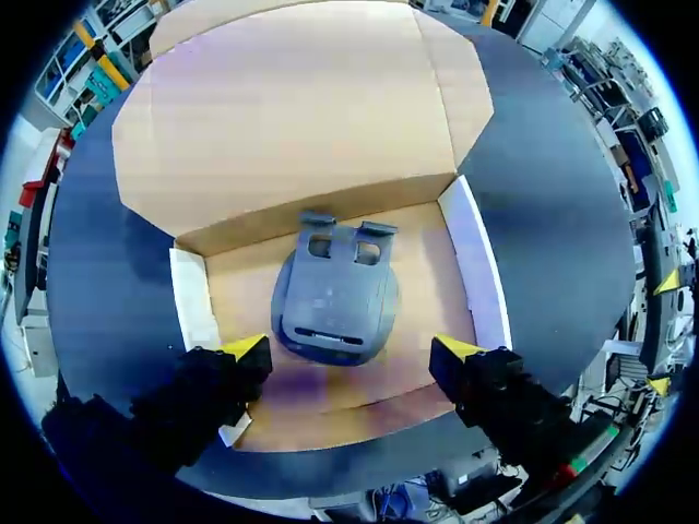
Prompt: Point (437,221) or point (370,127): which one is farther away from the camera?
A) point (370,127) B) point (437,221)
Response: B

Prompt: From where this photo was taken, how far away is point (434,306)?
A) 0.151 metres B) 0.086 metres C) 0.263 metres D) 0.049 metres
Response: A

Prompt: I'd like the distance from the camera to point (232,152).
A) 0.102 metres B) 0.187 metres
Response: A

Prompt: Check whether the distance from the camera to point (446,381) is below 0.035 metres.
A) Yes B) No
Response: B

